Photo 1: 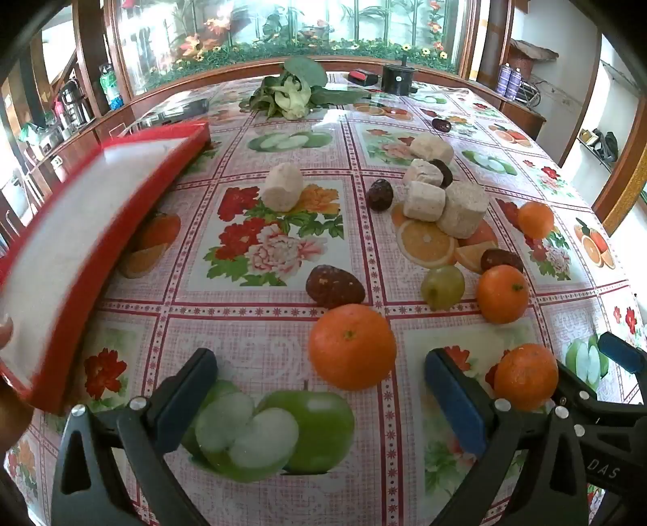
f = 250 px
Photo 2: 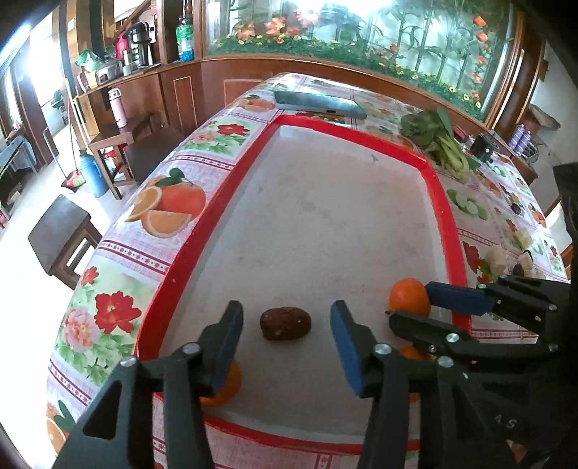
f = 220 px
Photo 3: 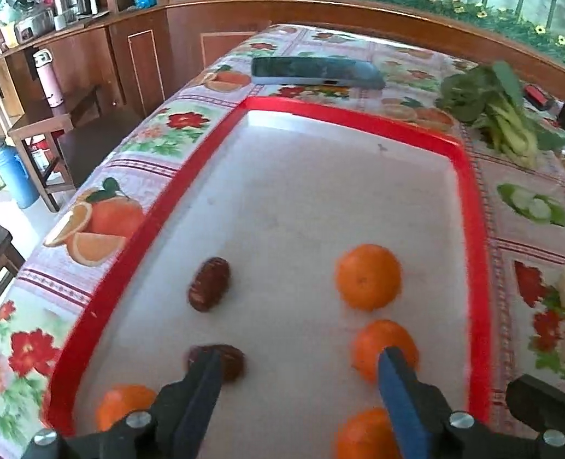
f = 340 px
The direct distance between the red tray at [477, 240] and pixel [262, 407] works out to 16.3 cm.
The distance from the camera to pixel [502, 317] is 17.8 cm.
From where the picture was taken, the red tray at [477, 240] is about 18.9 cm away.
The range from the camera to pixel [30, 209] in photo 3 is 132.6 cm.
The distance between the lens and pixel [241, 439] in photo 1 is 9.0 cm.
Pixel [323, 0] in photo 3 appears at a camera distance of 96.8 cm.
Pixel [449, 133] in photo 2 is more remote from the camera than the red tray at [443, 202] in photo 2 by 9.8 cm.
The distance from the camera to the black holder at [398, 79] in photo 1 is 32.7 cm.
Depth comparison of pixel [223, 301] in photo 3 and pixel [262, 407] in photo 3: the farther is pixel [223, 301] in photo 3.
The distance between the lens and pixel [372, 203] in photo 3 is 23.9 cm.
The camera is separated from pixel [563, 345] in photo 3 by 16.0 cm.
